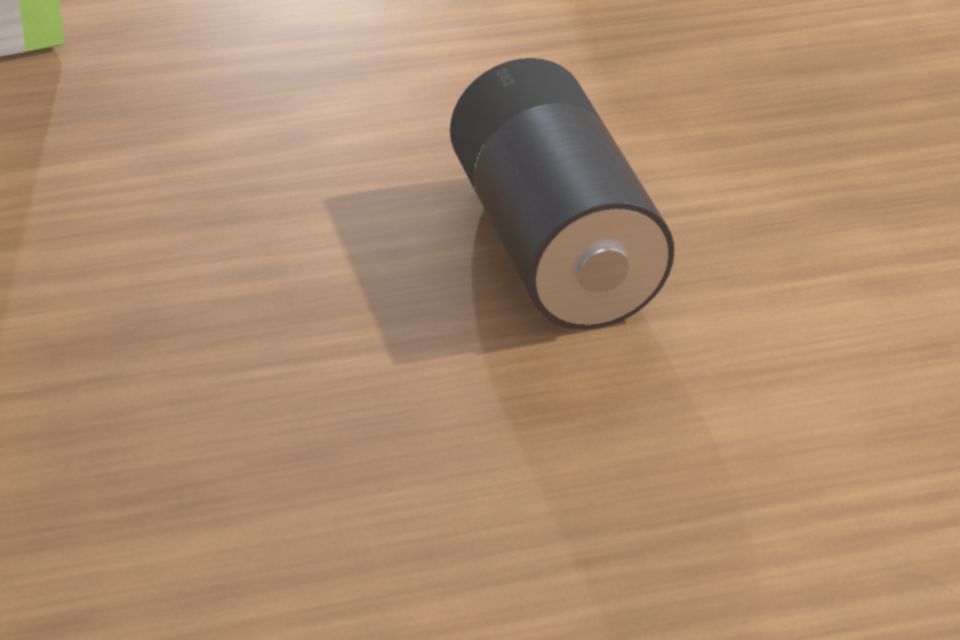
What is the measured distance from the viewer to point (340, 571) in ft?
1.511

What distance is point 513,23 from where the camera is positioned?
62.4 cm

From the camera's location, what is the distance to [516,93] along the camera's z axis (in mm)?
536

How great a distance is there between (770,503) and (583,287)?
0.066 metres

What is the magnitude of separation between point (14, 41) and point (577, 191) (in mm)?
176

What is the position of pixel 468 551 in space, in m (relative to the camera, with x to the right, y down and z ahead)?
(-0.002, 0.045, 0.465)

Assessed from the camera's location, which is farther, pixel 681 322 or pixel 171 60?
pixel 171 60

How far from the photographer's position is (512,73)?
542 millimetres

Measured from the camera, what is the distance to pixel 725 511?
0.474 m

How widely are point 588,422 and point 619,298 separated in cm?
3.4

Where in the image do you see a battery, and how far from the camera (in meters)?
[560,194], 0.506 meters

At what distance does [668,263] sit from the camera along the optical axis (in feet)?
1.691

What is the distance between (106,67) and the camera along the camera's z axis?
606mm

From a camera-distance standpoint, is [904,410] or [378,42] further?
[378,42]

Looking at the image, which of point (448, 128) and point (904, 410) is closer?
point (904, 410)

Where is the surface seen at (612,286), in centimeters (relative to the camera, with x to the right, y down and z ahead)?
(2.8, -0.7, 51.3)

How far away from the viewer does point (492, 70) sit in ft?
1.789

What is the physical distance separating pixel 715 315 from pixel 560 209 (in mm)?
46
